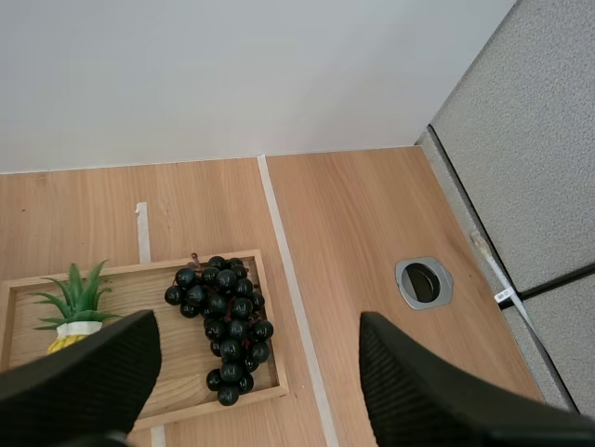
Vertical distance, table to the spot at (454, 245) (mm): 0
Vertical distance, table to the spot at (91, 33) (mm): 187
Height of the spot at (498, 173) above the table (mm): 101
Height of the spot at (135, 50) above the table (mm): 171
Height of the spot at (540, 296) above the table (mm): 62
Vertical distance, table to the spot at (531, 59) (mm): 211
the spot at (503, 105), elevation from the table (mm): 156
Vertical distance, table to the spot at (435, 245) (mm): 0
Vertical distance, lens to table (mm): 412
